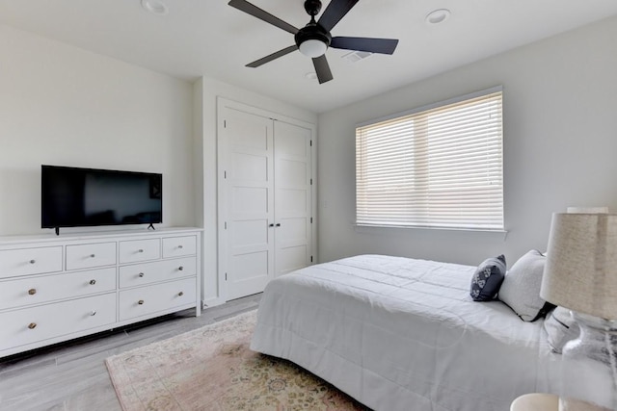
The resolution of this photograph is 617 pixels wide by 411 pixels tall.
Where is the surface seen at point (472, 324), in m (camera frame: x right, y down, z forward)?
(0.77, 0.56, 1.32)

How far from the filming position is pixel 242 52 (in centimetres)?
283

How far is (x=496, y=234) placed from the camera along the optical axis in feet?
9.49

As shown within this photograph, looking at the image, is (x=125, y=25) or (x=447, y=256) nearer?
(x=125, y=25)

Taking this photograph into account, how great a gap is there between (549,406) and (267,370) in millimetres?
1633

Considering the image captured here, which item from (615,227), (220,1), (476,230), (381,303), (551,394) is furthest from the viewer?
(476,230)

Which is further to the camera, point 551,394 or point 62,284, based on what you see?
point 62,284

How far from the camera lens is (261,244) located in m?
3.93

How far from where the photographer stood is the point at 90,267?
2432 mm

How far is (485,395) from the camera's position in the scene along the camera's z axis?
1174mm

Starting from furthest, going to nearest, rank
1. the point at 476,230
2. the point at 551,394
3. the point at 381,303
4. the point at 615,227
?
the point at 476,230, the point at 381,303, the point at 551,394, the point at 615,227

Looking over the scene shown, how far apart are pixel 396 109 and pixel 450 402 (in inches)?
130

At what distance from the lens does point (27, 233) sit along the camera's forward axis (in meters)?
2.52

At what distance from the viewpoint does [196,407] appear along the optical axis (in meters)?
1.65

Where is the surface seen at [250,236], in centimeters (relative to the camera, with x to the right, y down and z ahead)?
(-78, 41, 380)

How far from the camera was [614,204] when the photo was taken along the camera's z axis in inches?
91.7

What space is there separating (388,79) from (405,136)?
72cm

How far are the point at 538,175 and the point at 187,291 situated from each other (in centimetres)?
368

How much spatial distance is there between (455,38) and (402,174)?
1.57m

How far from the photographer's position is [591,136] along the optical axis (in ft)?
7.95

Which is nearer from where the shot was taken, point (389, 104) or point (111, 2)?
point (111, 2)

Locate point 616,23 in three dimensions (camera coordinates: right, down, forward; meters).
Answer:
(2.52, -1.49, 2.31)

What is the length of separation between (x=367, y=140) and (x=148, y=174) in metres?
2.80
